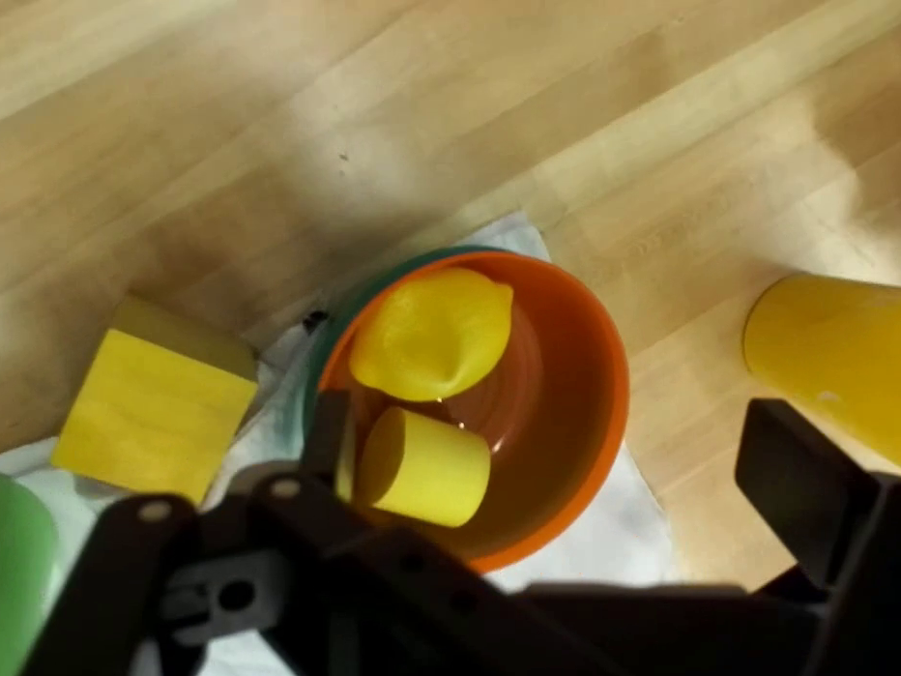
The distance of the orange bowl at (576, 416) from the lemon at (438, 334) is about 9 centimetres.
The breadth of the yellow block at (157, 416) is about 5 centimetres.
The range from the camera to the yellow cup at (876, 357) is 29 centimetres.
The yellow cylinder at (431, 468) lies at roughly 26 centimetres from the camera.
